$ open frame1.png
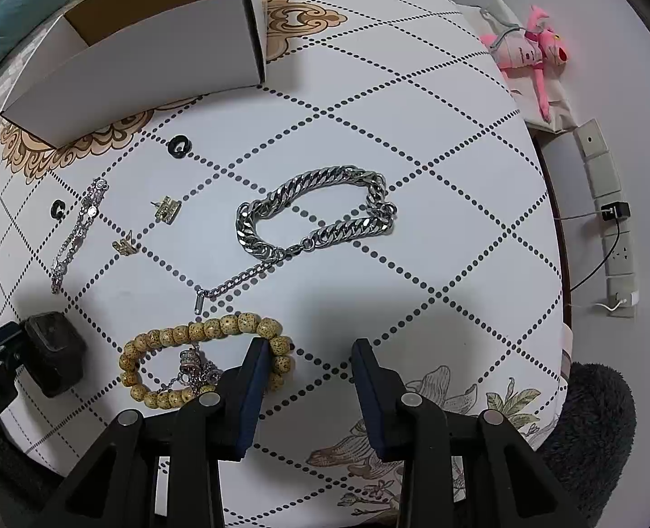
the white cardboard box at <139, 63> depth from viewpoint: 9.4cm.
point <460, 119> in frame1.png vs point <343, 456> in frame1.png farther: Point <460, 119> in frame1.png.
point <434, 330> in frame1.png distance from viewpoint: 13.1cm.
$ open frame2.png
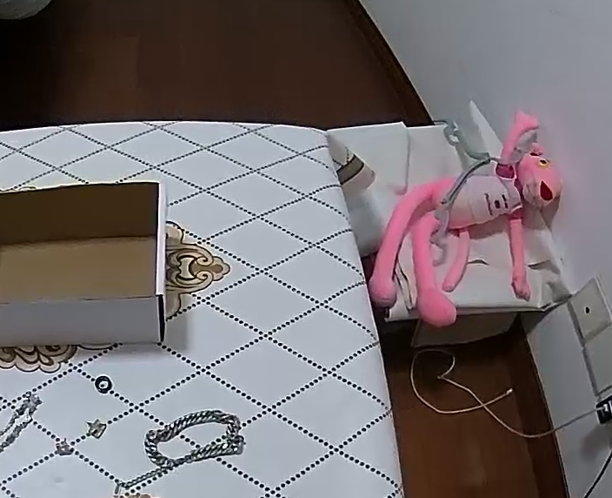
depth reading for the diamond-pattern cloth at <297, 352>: 45.8cm.
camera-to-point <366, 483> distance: 39.5cm.
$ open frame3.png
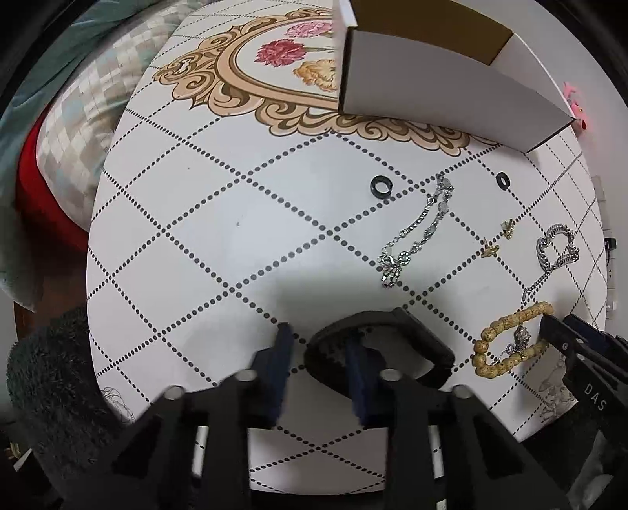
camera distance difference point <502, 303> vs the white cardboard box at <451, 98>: 2.3cm.
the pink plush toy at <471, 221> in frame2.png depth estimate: 94.6cm.
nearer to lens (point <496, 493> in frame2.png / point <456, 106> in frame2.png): Point <496, 493> in frame2.png.
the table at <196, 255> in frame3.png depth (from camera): 13.3cm.
